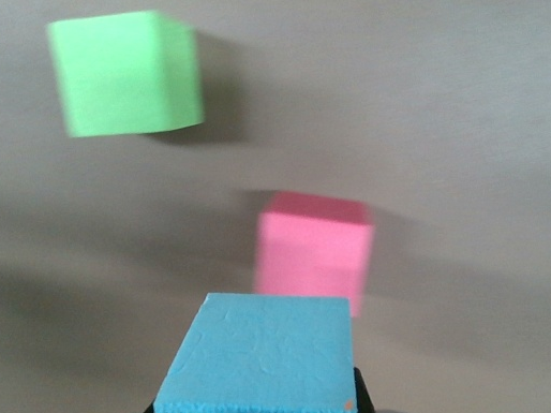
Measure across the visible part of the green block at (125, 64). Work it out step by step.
Actual span ≈ 5.9 cm
Edge pixels: (119, 13), (133, 133)
Apparent span = sqrt((133 - 119)^2 + (133 - 13)^2) = 121 px
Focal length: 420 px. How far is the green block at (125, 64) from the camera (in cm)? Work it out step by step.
Distance = focal length * actual span / apparent span = 420 * 5.9 / 121 = 20.5 cm
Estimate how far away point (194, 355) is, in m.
0.138
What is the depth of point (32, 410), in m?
0.392
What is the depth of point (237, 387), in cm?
12.3
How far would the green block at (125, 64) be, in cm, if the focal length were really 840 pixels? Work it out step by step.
Distance = focal length * actual span / apparent span = 840 * 5.9 / 121 = 41.0 cm
